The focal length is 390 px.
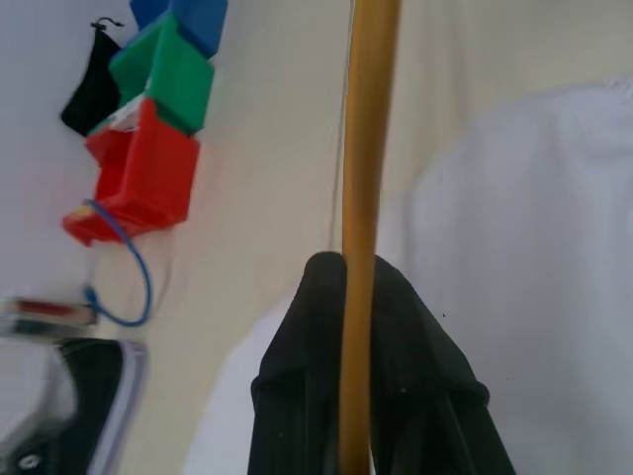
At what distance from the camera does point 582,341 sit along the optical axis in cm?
16.5

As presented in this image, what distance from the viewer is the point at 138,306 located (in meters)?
0.450

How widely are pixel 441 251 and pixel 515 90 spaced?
109 mm

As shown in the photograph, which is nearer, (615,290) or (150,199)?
(615,290)

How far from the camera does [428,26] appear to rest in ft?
0.972

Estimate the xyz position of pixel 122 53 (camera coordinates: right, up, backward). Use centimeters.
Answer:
(-26.8, 25.6, -53.5)

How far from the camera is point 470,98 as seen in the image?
25.2 centimetres

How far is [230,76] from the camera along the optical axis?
1.626 ft

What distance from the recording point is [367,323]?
0.215 feet

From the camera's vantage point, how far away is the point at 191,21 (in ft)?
1.689

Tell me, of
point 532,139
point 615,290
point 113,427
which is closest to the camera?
point 615,290

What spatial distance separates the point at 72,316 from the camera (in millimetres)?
484

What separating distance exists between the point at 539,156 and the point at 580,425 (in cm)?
13.0

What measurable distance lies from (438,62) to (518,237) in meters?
0.151

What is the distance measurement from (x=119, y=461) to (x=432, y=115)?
1.373ft

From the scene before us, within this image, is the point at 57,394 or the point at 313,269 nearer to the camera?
the point at 313,269

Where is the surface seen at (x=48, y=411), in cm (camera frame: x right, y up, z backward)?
(-26.5, -17.1, -38.2)

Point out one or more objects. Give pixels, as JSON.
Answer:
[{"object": "mustard-yellow wire hanger", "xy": [357, 149]}]
